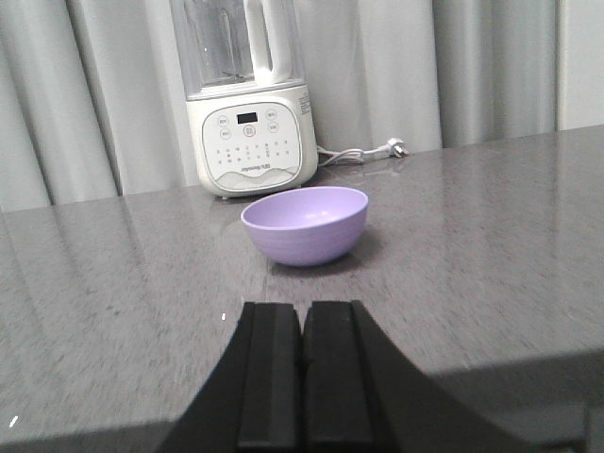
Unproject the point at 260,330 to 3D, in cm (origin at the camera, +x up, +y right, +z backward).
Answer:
(-2.6, -0.9, -10.0)

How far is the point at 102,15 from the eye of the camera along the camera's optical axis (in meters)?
0.824

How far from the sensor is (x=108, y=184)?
3.000 feet

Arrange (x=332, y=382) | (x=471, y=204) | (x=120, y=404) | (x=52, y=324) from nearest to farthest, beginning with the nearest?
(x=332, y=382)
(x=120, y=404)
(x=52, y=324)
(x=471, y=204)

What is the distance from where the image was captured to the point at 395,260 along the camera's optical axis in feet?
1.512

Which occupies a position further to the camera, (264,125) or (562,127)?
(562,127)

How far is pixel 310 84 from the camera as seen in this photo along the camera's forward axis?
87.7 centimetres

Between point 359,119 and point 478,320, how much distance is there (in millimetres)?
612

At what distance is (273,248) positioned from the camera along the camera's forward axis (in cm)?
45.0

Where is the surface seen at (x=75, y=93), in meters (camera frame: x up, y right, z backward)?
(0.216, -0.411, -0.861)

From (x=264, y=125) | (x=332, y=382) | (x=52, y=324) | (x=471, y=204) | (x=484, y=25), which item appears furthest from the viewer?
(x=484, y=25)

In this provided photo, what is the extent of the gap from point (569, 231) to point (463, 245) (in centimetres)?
10.5

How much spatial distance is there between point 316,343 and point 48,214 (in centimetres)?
88.9

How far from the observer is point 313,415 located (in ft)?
0.248

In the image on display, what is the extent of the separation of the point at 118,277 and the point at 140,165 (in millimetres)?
425

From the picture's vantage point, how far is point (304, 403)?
7.9 cm

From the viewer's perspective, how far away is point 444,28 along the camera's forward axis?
0.873m

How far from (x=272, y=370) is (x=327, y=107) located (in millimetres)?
838

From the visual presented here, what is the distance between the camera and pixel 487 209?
563 millimetres

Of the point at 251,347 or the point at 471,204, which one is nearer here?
the point at 251,347

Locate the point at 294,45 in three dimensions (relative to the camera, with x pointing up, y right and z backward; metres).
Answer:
(0.262, -0.009, -0.737)

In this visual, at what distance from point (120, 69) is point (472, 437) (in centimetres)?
91.0
